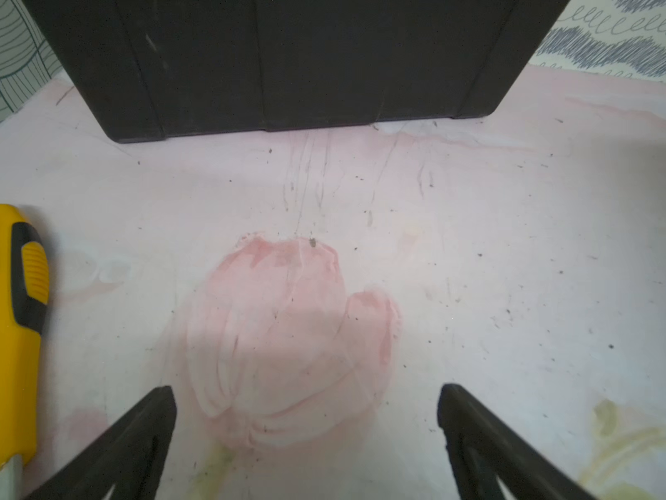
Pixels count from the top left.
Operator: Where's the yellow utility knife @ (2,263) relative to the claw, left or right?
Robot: Left.
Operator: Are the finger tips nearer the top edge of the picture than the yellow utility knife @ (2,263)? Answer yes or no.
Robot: No.
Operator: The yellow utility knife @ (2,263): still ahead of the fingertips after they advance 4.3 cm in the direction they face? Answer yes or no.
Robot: Yes.
